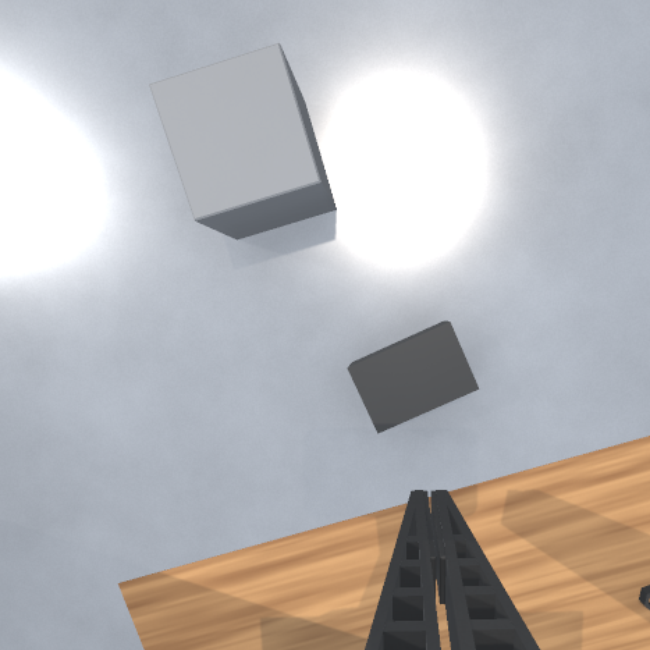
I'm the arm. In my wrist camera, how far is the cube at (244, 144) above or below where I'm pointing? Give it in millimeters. up: 117
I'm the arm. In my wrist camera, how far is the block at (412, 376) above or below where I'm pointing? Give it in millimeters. up: 40
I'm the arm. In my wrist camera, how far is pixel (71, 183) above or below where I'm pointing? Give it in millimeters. up: 109
